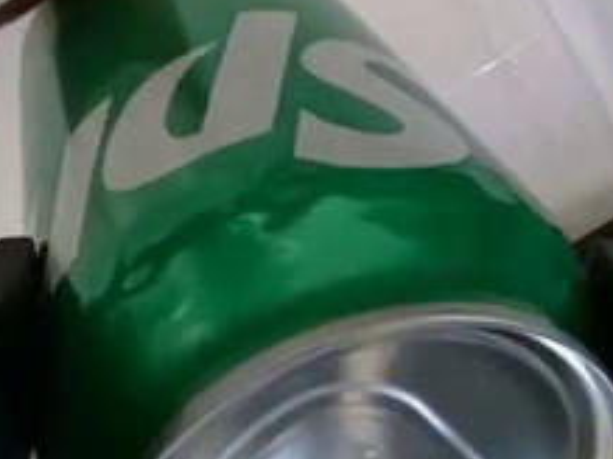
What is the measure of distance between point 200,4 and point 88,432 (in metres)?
0.057

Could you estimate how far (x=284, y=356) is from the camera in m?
0.074

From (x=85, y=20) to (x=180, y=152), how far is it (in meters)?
0.047

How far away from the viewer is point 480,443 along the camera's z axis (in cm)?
8.7

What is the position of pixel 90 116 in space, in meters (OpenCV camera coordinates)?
(-0.025, -0.013, 0.103)

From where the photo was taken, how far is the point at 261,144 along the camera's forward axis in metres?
0.085

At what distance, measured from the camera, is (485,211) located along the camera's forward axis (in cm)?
8.3

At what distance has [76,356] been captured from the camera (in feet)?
0.273

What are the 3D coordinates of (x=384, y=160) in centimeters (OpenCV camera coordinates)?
(0.7, -0.6, 8.4)

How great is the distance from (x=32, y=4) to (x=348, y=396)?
0.088 meters

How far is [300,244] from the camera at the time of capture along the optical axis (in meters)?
0.077

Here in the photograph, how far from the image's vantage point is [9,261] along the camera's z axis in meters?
0.094

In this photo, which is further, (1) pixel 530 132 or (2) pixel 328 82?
(1) pixel 530 132

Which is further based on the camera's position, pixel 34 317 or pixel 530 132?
pixel 530 132

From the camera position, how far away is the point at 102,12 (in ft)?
0.401

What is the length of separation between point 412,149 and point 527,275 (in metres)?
0.016

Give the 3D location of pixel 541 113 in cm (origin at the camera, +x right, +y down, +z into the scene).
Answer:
(7.6, -3.8, 29.6)

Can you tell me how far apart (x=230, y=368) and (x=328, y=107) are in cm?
2.9

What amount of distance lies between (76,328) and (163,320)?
0.038 ft

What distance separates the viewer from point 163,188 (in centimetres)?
8.5
